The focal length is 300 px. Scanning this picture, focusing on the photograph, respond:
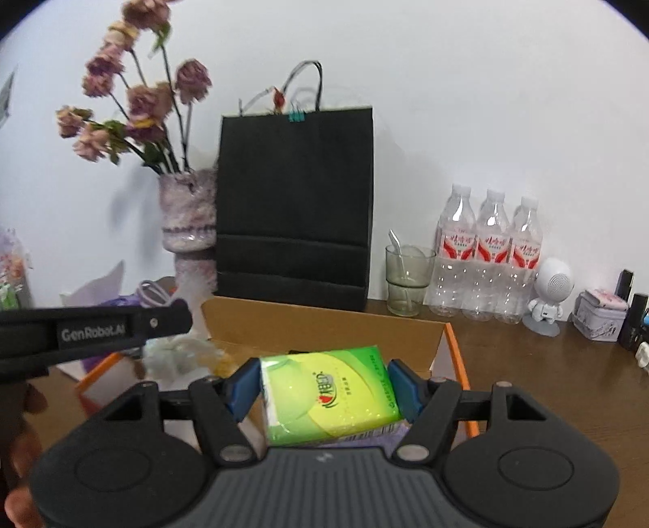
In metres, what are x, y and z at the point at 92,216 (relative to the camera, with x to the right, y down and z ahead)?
(-0.726, -0.236, 0.703)

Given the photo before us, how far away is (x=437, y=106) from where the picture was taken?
16.49 inches

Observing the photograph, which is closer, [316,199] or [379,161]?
[316,199]

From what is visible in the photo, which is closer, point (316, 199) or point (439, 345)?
point (439, 345)

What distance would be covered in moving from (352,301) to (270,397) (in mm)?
355

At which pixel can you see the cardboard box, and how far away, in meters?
(325, 325), 0.366 meters

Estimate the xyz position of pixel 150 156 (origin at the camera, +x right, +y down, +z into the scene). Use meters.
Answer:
(-0.325, -0.252, 0.446)

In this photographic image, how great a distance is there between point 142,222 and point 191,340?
23.57 inches

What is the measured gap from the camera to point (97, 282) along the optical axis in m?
0.303

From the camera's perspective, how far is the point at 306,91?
46.1 centimetres

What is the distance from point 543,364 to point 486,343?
0.340ft

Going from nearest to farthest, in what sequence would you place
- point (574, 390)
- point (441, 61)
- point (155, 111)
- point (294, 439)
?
1. point (294, 439)
2. point (574, 390)
3. point (155, 111)
4. point (441, 61)

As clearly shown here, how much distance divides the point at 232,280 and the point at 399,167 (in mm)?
348

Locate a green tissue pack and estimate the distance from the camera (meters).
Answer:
(329, 392), 0.124 meters

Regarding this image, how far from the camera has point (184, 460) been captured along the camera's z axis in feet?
0.162

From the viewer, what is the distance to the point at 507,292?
46.1cm

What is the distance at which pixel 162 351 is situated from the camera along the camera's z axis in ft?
0.735

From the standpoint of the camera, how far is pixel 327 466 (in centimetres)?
5.3

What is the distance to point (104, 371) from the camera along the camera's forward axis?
230mm
